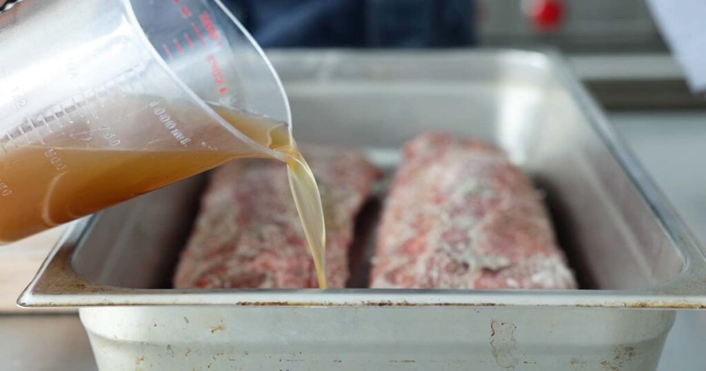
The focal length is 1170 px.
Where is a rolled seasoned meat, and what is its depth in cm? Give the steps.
Location: (272, 223)
Edge pixels: (176, 269), (378, 172)
Span in pixels = sqrt((378 - 176)^2 + (269 - 172)^2) = 224 px
Real span ≈ 13.0 cm
Distance = focal length * real span / span in pixels = 1170 * 13.0 / 224 = 67.9 cm
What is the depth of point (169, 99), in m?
0.486
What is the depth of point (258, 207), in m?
0.691
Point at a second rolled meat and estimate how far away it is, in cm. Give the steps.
Location: (465, 223)
Edge pixels: (389, 197), (572, 275)
Span in pixels = sqrt((572 - 389)^2 + (275 - 197)^2) = 199 px
Real span ≈ 11.2 cm
Distance = focal length * real span / span in pixels = 1170 * 11.2 / 199 = 65.8 cm
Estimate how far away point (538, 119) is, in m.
0.791
